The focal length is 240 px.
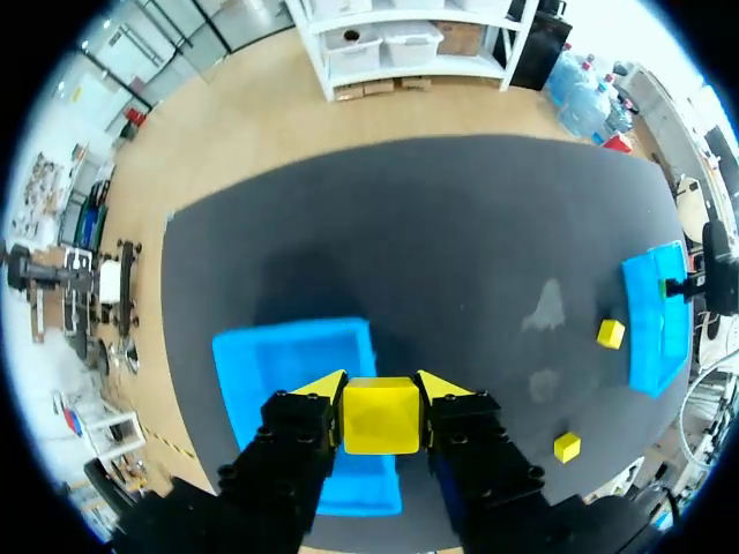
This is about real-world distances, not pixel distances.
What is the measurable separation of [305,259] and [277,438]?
0.240 m

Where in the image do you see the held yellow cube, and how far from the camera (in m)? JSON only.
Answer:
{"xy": [381, 419], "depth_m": 0.091}

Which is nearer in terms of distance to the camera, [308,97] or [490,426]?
[490,426]

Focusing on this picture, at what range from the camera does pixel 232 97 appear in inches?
49.83

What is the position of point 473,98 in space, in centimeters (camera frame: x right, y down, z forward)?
(55.9, -110.1, 107.3)

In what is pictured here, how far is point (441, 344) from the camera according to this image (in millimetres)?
259

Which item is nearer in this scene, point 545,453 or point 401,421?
point 401,421

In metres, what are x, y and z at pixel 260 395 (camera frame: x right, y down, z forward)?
(-0.152, 0.143, 0.256)

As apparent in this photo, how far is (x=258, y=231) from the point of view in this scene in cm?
29.2

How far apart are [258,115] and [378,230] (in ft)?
5.318

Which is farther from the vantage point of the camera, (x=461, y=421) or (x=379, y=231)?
(x=379, y=231)

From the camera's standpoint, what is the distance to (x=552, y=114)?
40.30 inches

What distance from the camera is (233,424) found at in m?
0.197

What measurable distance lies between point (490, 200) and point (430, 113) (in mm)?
1161

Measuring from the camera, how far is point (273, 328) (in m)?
0.206

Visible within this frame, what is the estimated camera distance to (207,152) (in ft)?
3.980

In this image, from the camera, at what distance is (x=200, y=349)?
0.284 m

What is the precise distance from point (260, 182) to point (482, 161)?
12.28 inches
